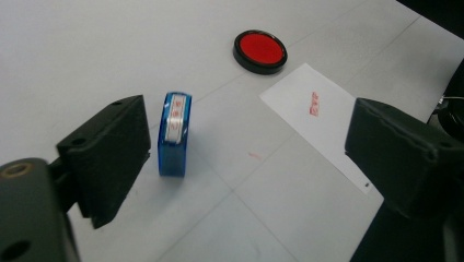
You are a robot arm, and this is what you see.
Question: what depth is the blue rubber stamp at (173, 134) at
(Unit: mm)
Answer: 159

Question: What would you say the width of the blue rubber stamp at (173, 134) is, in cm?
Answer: 2.0

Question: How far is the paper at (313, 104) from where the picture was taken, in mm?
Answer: 280

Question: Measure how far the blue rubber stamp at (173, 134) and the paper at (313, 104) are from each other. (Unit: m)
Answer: 0.184

